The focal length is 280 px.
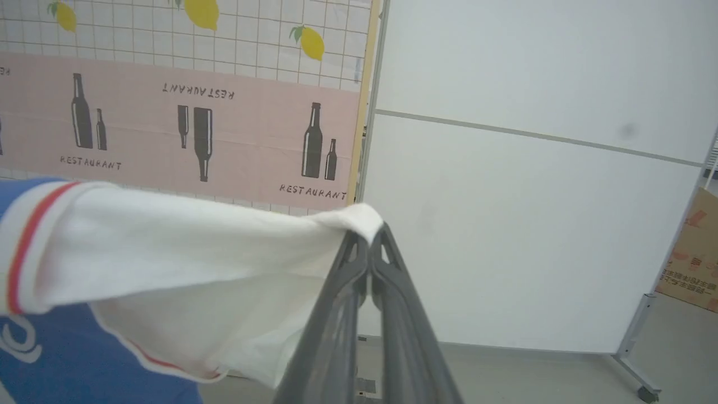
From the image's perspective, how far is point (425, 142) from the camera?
2.289 ft

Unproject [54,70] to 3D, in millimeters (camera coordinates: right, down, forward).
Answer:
(-680, -291, 579)

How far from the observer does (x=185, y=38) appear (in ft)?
1.847

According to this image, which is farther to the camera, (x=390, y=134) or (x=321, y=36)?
(x=390, y=134)

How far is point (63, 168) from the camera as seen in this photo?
2.098 feet

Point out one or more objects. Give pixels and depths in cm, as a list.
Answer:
- plain white partition panel (533, 225): 76.3 cm

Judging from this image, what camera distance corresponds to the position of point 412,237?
73.6 centimetres

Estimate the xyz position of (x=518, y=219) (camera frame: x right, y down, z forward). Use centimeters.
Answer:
(44.2, 5.2, 76.3)

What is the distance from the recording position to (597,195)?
2.274 feet

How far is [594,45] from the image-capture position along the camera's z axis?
2.110 ft

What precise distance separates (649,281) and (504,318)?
1.336 feet

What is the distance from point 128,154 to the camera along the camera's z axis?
62.9cm

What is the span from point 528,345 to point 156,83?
1.165 metres

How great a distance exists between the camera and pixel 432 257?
753mm

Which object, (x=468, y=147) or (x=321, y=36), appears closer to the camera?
(x=321, y=36)

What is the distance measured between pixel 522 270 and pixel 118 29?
115.3 cm

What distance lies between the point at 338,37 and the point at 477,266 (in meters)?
0.680

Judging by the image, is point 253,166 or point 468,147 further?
point 468,147
